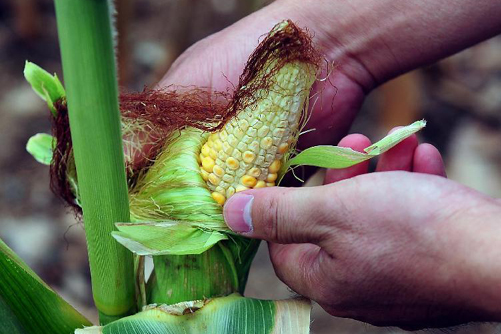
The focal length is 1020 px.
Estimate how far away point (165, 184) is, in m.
0.52
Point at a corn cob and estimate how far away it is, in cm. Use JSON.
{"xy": [234, 137], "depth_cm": 50.6}
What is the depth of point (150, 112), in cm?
55.8
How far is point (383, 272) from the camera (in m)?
0.49
